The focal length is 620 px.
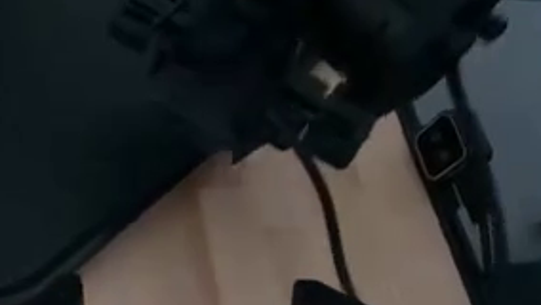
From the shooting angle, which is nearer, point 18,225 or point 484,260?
point 18,225

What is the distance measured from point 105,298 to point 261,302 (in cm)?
11.1

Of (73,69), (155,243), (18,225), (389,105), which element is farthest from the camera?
(73,69)

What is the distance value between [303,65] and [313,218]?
0.186m

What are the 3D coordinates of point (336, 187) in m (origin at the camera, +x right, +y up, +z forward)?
(0.050, -0.029, 0.518)

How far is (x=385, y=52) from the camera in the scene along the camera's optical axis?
0.985ft

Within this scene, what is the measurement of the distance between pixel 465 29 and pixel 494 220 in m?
0.264

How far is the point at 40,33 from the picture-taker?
0.490 metres

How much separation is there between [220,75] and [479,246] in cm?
28.0

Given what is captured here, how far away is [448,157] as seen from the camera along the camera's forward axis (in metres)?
0.532

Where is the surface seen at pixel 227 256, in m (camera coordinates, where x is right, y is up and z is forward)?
(-0.032, -0.076, 0.448)

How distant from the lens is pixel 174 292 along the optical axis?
417 mm

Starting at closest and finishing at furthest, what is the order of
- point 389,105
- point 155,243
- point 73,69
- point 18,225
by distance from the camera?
point 389,105 < point 18,225 < point 155,243 < point 73,69

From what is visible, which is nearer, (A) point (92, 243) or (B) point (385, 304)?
(A) point (92, 243)

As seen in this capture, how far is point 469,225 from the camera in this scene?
52.5cm

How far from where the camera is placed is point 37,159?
16.62 inches

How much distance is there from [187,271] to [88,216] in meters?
0.080

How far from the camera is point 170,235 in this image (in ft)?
1.440

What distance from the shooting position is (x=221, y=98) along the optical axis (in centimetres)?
35.6

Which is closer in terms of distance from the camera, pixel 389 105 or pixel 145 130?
pixel 389 105

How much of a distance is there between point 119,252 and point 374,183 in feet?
0.740

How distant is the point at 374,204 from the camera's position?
0.522 metres

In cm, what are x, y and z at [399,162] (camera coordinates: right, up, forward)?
(10.5, -1.0, 55.6)
